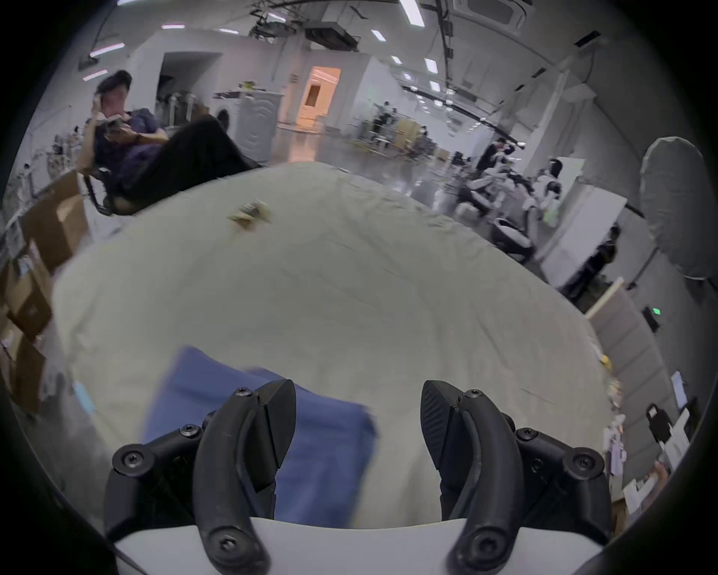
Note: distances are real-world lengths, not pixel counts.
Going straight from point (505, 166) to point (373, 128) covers 369.4 cm.
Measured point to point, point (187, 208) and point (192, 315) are 36.2 cm apart.
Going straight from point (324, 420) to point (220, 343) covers 17.1 cm.
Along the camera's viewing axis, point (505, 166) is 263.4 cm out.
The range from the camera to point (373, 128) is 470.4 cm.
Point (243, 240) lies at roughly 39.8 cm from the camera.
